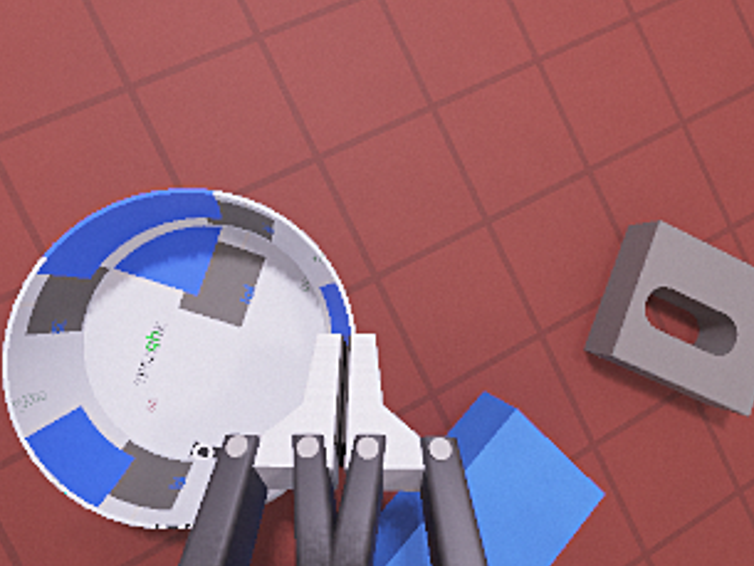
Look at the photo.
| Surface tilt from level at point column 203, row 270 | 0° |
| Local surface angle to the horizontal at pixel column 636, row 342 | 0° |
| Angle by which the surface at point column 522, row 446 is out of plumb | 90° |
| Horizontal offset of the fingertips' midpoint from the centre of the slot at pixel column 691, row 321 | 13.9cm |
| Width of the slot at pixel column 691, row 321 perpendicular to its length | 1.7cm |
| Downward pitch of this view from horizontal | 79° |
